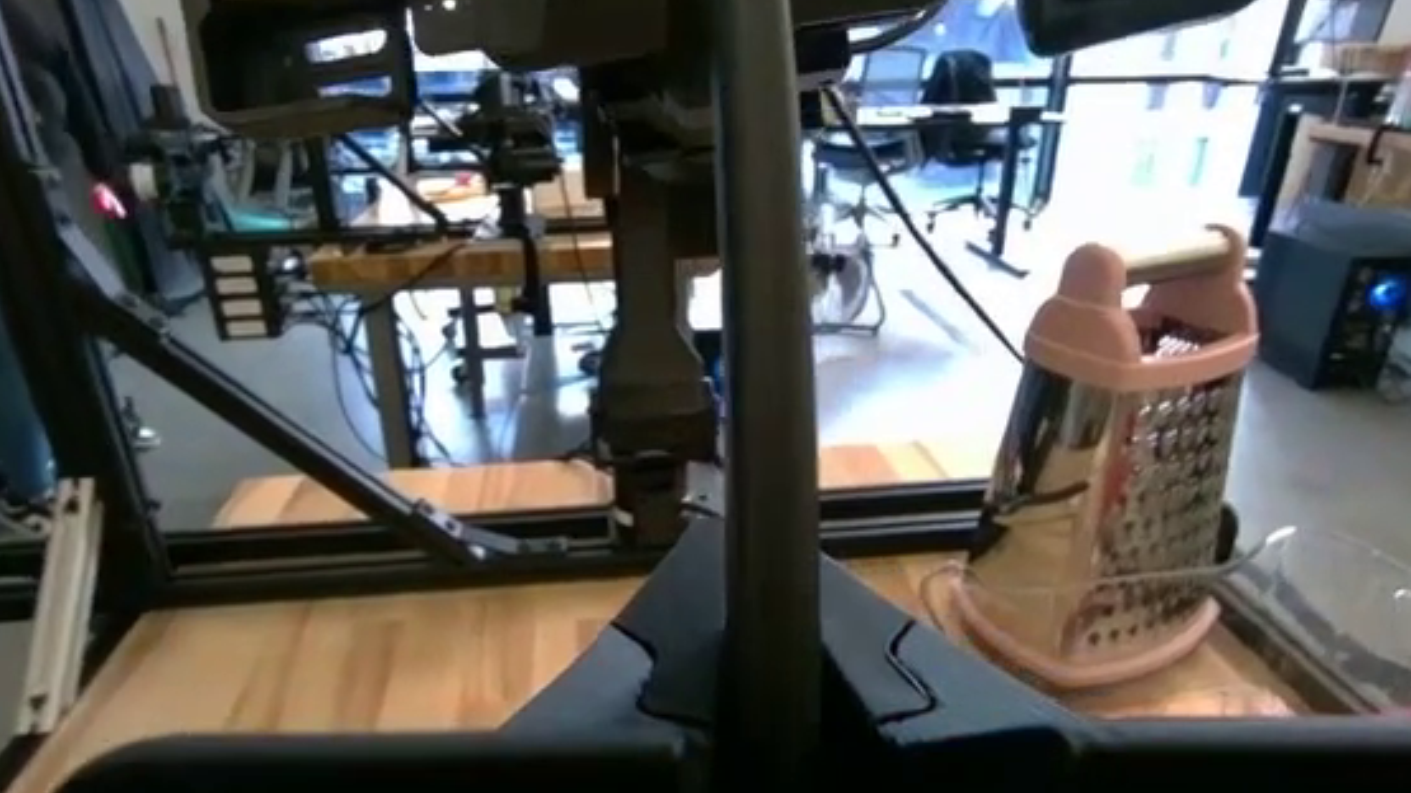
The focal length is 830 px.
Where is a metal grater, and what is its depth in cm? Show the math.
Position in the image: (1081, 601)
Endpoints: (1074, 684), (1137, 262)
Span in pixels = √((1137 − 1074)² + (684 − 262)²) = 427 px
Physical span ≈ 23.8 cm
Depth = focal length × physical span / span in pixels = 830 × 23.8 / 427 = 46.3 cm
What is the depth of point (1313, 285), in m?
2.884
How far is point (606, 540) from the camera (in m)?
0.616
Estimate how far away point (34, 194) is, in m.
0.454
